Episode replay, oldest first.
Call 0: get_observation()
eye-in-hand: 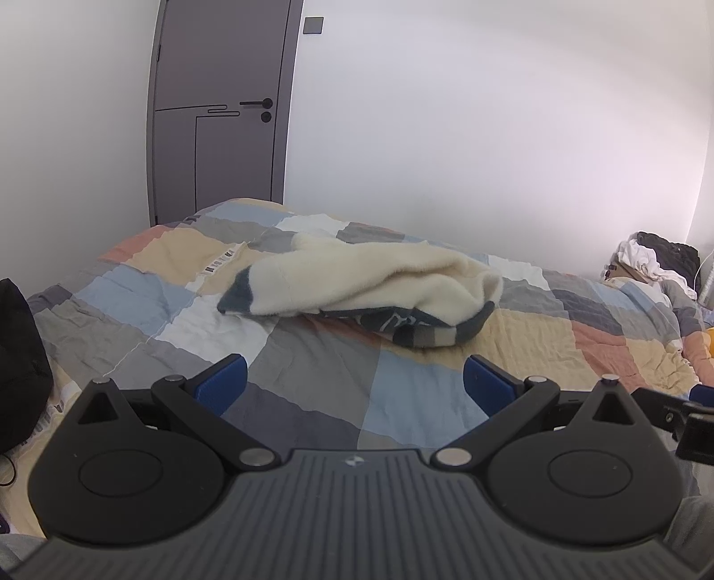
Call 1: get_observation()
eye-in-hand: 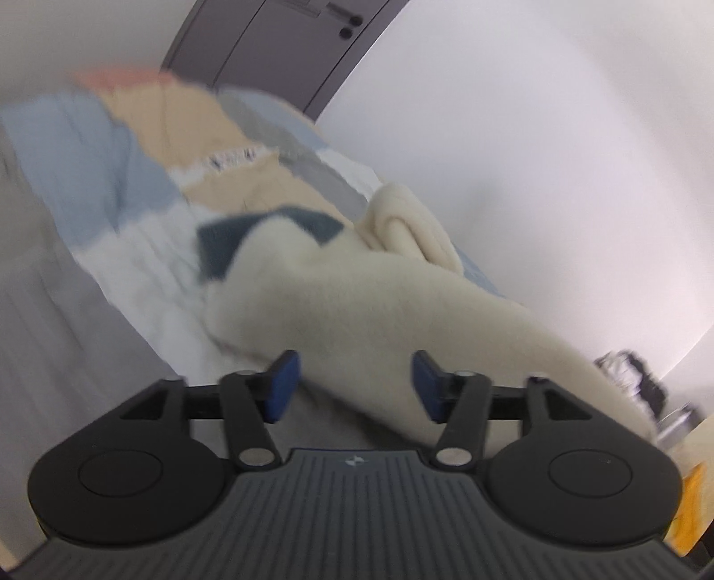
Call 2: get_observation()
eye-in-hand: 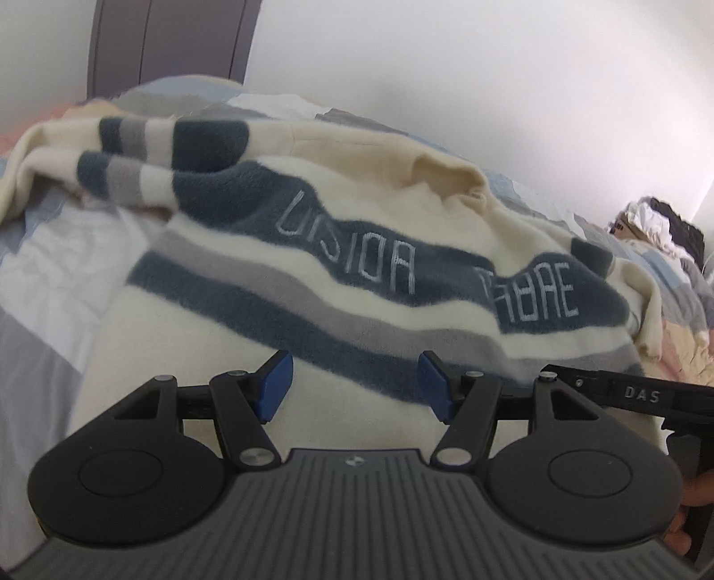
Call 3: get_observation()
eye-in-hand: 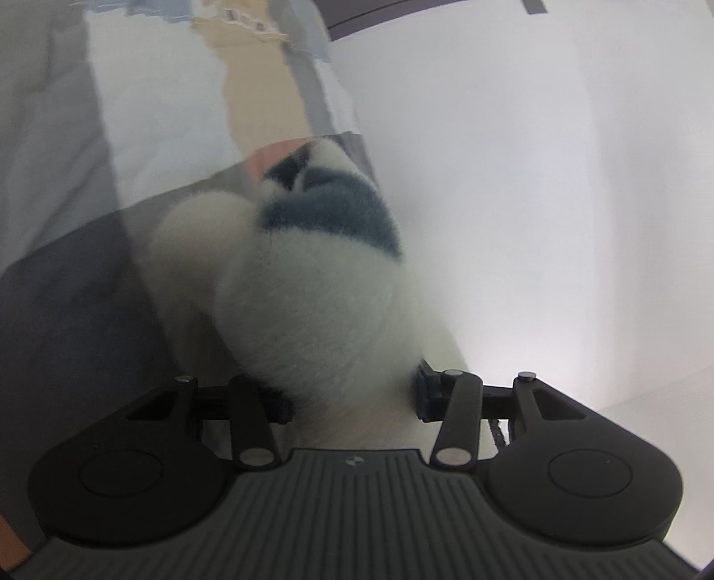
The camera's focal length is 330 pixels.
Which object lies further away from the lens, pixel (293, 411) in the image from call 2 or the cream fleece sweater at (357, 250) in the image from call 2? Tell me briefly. I think the cream fleece sweater at (357, 250) in the image from call 2.
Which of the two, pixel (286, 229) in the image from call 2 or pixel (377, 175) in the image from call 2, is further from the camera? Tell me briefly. Pixel (377, 175) in the image from call 2 lies farther out.
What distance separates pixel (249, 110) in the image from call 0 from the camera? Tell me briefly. I'd estimate 1.415 m.
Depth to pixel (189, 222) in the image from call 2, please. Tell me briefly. I'd estimate 0.235 m.
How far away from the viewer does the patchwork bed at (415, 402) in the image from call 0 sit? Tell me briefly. The camera is 0.475 m from the patchwork bed at (415, 402) in the image from call 0.
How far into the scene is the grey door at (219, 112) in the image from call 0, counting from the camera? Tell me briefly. About 1.451 m from the camera.
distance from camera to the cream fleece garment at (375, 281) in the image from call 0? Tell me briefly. About 0.574 m from the camera.
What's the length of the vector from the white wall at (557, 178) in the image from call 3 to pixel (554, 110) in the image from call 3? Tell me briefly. Around 0.262 m, point to point.
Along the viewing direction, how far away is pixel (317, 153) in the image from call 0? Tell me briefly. About 1.441 m from the camera.
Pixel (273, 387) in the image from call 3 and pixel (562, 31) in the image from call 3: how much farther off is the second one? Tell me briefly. It's 0.712 m deeper.
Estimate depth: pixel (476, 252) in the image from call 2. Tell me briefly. 0.327 m from the camera.
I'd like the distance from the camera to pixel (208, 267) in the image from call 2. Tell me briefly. Roughly 0.201 m.
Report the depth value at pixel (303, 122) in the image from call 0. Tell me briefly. 1.390 m or so.
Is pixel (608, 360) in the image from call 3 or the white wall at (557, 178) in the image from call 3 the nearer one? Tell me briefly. It looks like the white wall at (557, 178) in the image from call 3 is nearer.
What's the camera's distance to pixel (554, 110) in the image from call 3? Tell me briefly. About 0.961 m from the camera.
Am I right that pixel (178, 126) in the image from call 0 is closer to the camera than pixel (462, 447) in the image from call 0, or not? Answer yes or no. no
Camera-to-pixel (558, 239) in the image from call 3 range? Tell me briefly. 1.153 m or so.
